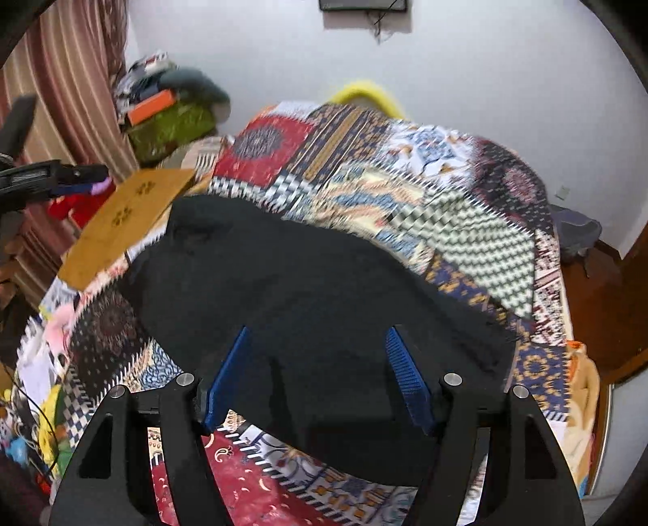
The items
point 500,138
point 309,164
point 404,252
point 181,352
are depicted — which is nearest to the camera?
point 181,352

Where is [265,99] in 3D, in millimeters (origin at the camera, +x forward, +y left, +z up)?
(1173, 287, 965)

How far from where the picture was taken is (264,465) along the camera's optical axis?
16.1cm

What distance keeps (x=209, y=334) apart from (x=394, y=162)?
40.1 centimetres

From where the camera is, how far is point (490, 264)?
0.31 meters

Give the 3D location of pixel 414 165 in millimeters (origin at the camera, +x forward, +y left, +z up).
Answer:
(404, -181, 188)

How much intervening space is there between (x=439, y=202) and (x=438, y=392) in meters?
0.36

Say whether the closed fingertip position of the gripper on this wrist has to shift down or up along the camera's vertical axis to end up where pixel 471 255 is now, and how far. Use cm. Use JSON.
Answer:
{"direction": "up", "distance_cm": 5.4}

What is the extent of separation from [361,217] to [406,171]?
0.18 meters

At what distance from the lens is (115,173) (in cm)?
109.3

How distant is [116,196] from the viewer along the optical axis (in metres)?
0.62

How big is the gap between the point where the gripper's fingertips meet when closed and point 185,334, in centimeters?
17.9

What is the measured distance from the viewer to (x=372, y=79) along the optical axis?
91.0 cm

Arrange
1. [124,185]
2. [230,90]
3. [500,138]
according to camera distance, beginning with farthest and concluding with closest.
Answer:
[230,90] → [500,138] → [124,185]

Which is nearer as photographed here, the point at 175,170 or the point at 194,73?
the point at 175,170

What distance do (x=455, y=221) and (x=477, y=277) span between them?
0.341ft

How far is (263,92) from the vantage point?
1137 millimetres

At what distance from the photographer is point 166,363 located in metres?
0.24

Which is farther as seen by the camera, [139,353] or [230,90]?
[230,90]

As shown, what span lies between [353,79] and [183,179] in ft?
3.02

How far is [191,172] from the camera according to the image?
0.68 m

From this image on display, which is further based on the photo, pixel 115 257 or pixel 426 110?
pixel 426 110

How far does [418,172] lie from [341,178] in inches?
5.64

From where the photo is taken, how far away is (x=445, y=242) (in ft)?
1.04

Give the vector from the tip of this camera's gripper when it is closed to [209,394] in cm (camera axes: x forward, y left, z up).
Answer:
(-6.3, 3.4, -0.3)

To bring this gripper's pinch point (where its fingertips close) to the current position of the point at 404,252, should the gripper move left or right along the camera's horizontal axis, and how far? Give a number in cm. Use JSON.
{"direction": "right", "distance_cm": 10.2}

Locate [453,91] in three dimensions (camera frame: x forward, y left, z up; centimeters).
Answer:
(79.3, -63.2, 80.9)
